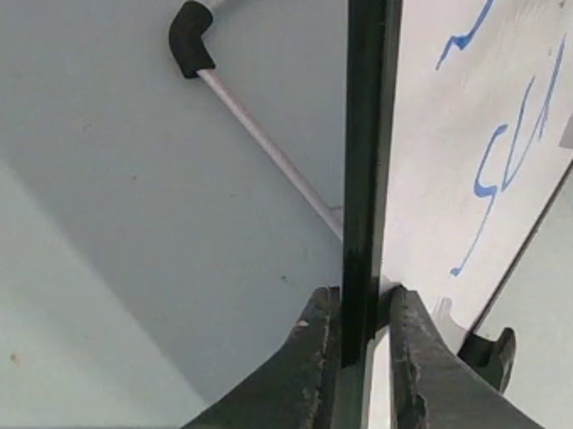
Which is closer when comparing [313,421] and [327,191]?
[313,421]

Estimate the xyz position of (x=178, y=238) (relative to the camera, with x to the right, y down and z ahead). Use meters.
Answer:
(-0.032, 0.008, 0.231)

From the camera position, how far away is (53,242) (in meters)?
0.211

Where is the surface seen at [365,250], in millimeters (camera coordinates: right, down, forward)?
(15, 7, 131)

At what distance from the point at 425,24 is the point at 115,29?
15.1 centimetres

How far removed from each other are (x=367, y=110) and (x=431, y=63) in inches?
0.73

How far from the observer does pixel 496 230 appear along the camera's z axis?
220mm

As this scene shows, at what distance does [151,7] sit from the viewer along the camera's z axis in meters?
0.249

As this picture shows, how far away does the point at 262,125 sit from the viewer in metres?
0.260

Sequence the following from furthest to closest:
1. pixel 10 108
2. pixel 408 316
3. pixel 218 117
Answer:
pixel 218 117
pixel 10 108
pixel 408 316

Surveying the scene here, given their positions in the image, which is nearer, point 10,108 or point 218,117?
point 10,108

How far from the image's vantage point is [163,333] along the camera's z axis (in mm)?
221

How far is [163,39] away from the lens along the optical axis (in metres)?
0.247

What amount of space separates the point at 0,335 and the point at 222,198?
7.9 cm

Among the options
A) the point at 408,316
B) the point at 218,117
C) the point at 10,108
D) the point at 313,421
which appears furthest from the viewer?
the point at 218,117

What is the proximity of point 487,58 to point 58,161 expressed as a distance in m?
0.130

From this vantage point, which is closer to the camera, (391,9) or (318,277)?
(391,9)

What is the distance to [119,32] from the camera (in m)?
0.239

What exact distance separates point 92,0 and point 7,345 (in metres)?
0.109

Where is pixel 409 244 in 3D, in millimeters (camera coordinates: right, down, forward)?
(26, 6, 150)

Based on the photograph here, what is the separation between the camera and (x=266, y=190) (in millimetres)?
253

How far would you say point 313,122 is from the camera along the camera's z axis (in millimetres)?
272

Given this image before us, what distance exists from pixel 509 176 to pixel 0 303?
0.475 ft
